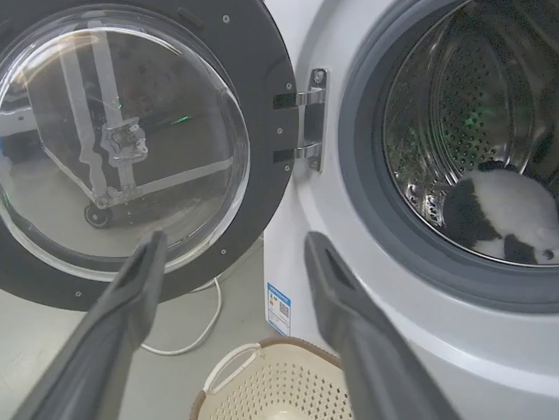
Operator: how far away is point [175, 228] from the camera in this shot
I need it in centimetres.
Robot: Estimated at 39.8 centimetres.
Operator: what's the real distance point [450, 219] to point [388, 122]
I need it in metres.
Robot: Roughly 0.218 metres in a straight line.
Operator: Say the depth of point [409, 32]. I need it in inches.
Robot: The depth is 15.3 inches.
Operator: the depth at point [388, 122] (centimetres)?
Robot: Around 49.5 centimetres.
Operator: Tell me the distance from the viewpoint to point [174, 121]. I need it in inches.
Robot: 14.2 inches from the camera.
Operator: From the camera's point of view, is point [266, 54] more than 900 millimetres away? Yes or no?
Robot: no
